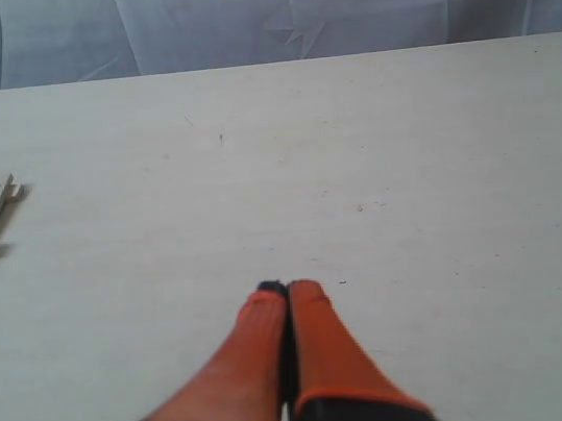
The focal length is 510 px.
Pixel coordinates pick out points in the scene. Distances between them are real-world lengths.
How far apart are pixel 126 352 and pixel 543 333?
9.85 inches

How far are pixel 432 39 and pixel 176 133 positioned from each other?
0.409 m

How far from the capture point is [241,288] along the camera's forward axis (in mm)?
359

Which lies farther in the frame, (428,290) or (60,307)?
(60,307)

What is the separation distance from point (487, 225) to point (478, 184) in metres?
0.049

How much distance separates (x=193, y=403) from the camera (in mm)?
71

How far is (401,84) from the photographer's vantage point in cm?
56.4

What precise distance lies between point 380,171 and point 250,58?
0.392 metres

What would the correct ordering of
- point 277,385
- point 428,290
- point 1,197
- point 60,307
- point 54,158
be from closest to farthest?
point 277,385
point 428,290
point 60,307
point 1,197
point 54,158

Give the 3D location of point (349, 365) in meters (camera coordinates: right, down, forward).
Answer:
(0.011, 0.024, 0.082)

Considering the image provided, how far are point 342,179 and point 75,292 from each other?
226 mm

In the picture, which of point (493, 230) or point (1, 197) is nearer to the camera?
point (493, 230)

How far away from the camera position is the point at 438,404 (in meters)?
0.278

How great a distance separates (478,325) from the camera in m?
0.311

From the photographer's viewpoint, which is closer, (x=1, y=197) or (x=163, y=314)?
(x=163, y=314)

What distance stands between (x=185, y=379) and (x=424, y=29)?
59.9 cm

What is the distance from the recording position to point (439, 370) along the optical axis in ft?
0.959

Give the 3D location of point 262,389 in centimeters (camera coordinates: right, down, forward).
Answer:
(-0.3, 2.5, 7.5)

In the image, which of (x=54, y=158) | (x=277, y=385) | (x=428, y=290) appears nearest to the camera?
(x=277, y=385)

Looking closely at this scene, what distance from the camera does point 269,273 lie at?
0.366 metres

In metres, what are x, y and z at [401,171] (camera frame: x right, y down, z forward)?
(0.104, -0.034, 0.439)

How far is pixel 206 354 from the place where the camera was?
1.053ft

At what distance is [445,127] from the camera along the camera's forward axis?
0.483 m
